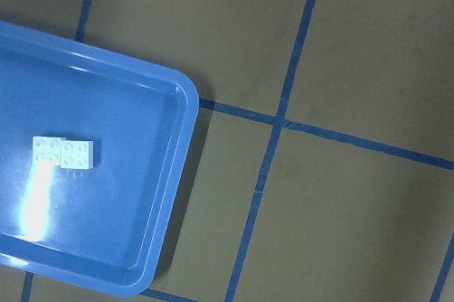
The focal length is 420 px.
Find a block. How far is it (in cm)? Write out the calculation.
Pixel: (75, 152)
Endpoints: (61, 154), (92, 154)
Apparent span = 92 − 61 = 31 px
Real span ≈ 3.5 cm
Distance from the camera = focal length × real span / apparent span = 420 × 3.5 / 31 = 47.4 cm
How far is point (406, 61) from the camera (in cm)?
46.9
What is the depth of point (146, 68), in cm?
45.2
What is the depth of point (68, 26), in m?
0.479
